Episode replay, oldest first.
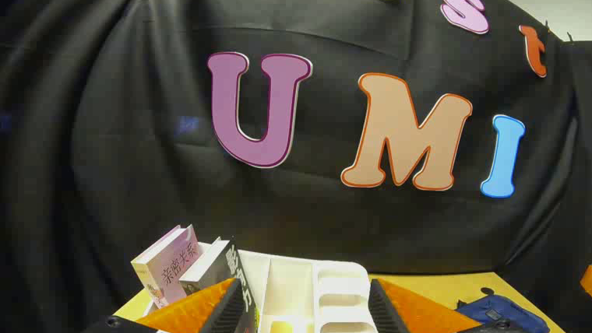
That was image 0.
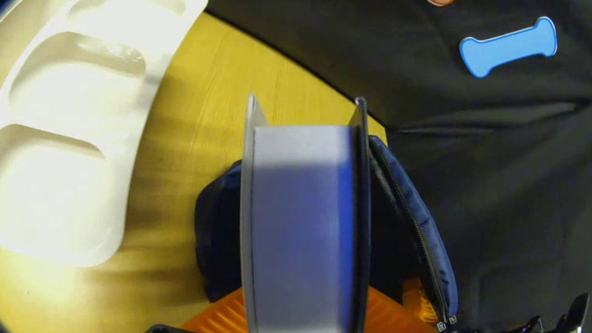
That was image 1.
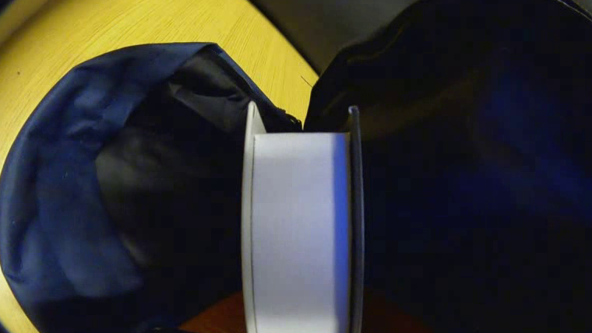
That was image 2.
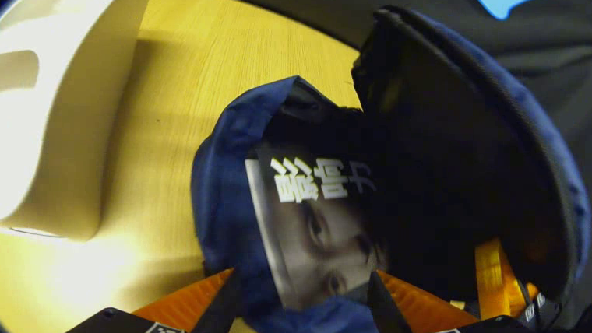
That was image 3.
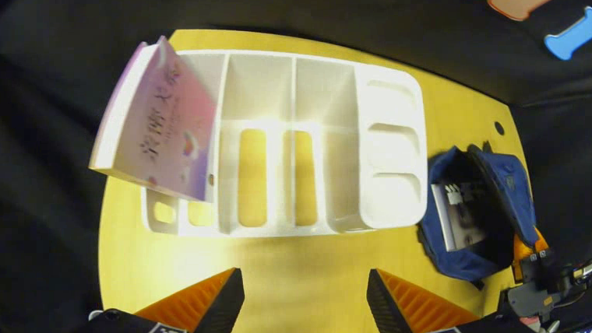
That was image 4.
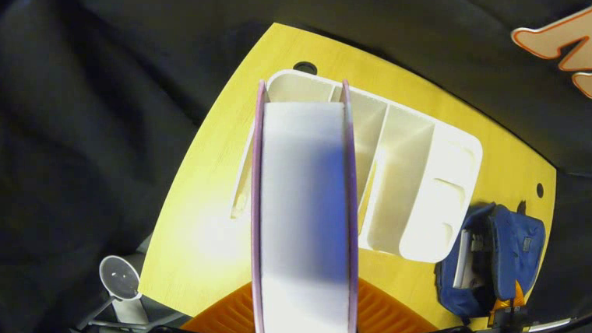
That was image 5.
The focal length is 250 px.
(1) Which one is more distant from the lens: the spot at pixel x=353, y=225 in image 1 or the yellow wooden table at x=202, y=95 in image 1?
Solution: The yellow wooden table at x=202, y=95 in image 1.
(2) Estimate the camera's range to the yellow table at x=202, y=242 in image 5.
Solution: About 17.1 inches.
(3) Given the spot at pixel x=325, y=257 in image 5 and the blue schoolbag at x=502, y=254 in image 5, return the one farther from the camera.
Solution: The blue schoolbag at x=502, y=254 in image 5.
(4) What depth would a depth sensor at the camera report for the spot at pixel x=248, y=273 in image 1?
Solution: About 2.8 inches.
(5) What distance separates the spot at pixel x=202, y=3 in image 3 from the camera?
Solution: About 11.7 inches.
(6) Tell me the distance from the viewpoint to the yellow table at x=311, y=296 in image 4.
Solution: About 15.0 inches.
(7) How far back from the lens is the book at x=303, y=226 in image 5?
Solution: About 3.7 inches.
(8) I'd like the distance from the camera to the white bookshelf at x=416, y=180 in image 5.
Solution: About 14.1 inches.
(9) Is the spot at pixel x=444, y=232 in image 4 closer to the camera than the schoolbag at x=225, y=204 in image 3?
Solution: No.
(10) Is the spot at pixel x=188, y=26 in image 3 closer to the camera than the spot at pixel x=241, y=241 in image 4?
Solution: Yes.
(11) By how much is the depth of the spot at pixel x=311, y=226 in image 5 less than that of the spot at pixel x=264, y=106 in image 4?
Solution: 12.2 inches.
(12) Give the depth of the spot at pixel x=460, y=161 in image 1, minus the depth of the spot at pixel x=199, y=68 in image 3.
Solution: 10.0 inches.
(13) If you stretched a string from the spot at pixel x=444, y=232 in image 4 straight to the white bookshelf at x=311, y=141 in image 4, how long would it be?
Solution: About 13.5 inches.
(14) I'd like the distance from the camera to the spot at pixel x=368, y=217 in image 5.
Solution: About 19.7 inches.
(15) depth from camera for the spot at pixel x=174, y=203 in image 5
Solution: About 17.5 inches.
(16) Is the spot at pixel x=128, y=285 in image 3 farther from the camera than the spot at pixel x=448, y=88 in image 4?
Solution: No.
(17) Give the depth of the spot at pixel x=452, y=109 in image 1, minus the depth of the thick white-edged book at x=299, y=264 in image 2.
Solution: 13.9 inches.
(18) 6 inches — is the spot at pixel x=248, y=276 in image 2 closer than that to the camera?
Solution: Yes.
